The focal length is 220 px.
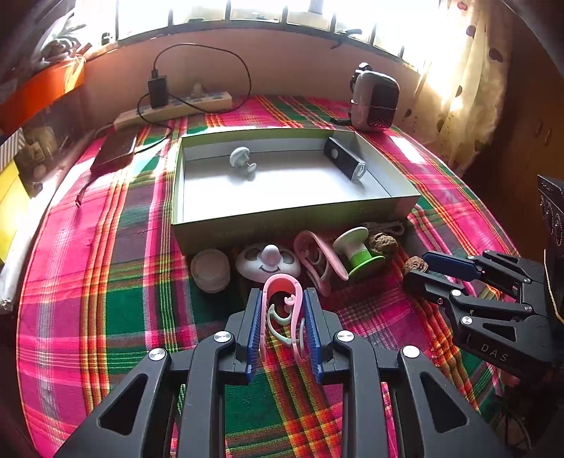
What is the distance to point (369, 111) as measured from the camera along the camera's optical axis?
13.41 inches

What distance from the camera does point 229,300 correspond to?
0.479 feet

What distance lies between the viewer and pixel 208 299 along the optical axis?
14.4cm

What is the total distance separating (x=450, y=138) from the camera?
0.586 meters

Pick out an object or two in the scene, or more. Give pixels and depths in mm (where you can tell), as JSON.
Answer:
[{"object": "shallow green cardboard box", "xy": [289, 218], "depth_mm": 164}, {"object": "small white mushroom-shaped knob", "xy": [240, 159], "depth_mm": 227}, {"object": "round translucent lid", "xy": [210, 270], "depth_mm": 139}, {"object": "glossy pink hairpin-shaped clip", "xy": [282, 310]}, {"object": "wrinkled brown walnut", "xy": [383, 243], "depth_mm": 162}, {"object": "looped pink clip", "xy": [319, 255], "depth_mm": 156}]

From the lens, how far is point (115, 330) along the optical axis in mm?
114

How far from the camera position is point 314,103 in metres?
0.482

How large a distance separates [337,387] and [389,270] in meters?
0.111

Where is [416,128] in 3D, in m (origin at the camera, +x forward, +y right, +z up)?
(0.643, 0.519, 0.429)

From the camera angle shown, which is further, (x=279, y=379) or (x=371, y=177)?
(x=371, y=177)

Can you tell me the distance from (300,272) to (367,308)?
60 mm

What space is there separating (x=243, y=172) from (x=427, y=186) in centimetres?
28.3

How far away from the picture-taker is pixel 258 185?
224 mm

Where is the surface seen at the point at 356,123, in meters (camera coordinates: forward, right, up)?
(0.373, 0.149, 0.233)

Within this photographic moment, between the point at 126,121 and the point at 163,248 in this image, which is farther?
the point at 126,121

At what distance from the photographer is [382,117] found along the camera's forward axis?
36.0cm

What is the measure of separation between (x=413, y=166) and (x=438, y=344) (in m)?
0.315

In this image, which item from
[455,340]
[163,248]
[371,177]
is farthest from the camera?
[371,177]
